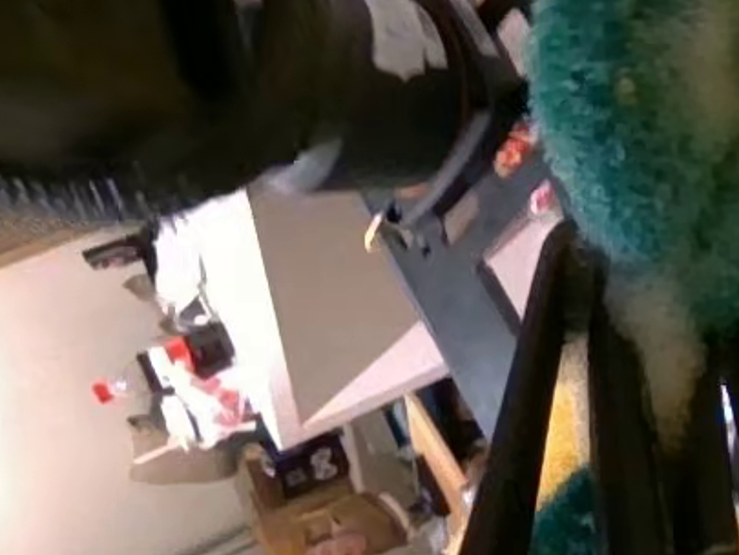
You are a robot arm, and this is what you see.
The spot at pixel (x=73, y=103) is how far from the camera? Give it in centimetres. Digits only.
13.0
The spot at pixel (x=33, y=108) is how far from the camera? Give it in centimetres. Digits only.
12.8
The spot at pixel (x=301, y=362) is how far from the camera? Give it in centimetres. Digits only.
166.6
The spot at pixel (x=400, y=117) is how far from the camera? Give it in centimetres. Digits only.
47.8
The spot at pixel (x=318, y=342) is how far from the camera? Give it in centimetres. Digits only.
165.8
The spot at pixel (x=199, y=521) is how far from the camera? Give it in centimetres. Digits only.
481.4
